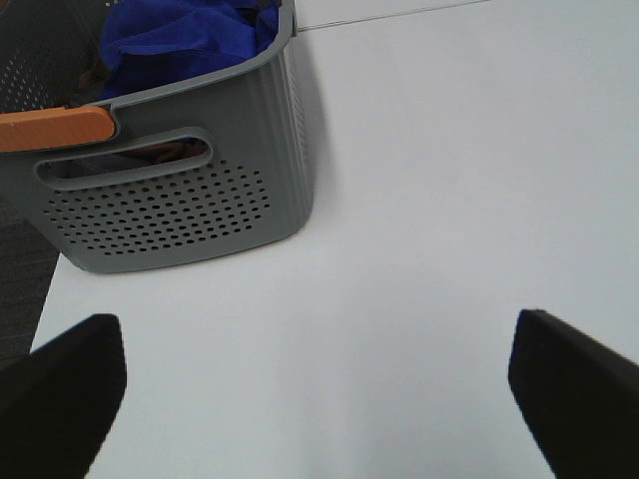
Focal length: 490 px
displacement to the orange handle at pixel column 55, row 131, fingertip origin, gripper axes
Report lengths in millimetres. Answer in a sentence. The TCP reaches the orange handle at pixel column 55, row 131 after a tool-frame translation of 157 millimeters to the left, 14 millimeters up and 203 millimeters forward.
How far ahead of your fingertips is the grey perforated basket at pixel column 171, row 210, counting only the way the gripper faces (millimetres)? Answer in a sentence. The forward distance from the fingertips along the tool axis to the grey perforated basket at pixel column 171, row 210 is 262 millimeters.
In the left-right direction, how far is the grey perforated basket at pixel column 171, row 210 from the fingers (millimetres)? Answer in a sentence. The lateral move that lines the hand up with the grey perforated basket at pixel column 171, row 210 is 110 millimeters to the left.
